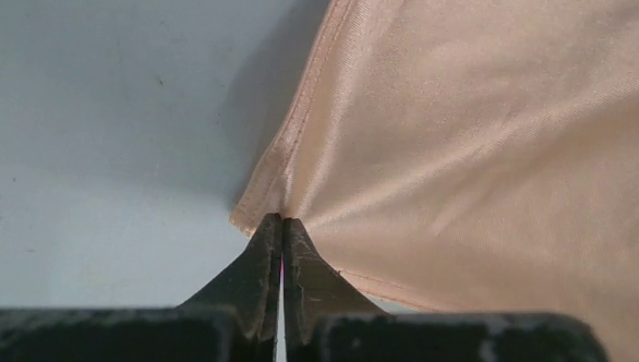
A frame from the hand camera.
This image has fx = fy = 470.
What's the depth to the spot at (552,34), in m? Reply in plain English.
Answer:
The scene depth at the spot at (552,34) is 0.154 m.
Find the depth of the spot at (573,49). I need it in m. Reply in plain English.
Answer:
The picture puts the spot at (573,49) at a depth of 0.158 m.
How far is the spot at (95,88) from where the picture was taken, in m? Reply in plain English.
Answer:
The spot at (95,88) has a depth from the camera of 0.131 m.
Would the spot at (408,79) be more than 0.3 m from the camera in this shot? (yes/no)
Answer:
no
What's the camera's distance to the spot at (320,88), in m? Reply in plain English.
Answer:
The spot at (320,88) lies at roughly 0.145 m from the camera.
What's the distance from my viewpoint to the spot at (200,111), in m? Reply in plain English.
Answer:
Relative to the camera, the spot at (200,111) sits at a depth of 0.141 m.
